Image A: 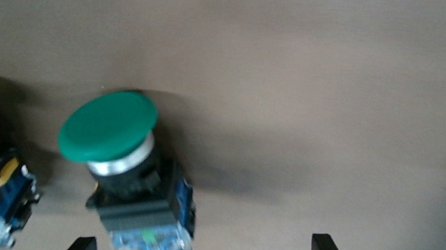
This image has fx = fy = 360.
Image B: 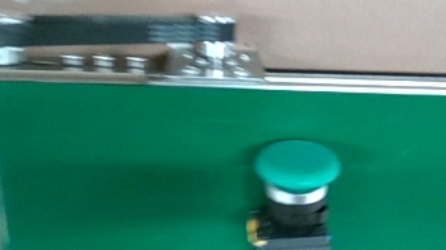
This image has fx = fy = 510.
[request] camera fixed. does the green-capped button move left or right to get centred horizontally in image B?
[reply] Left
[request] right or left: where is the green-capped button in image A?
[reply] Left
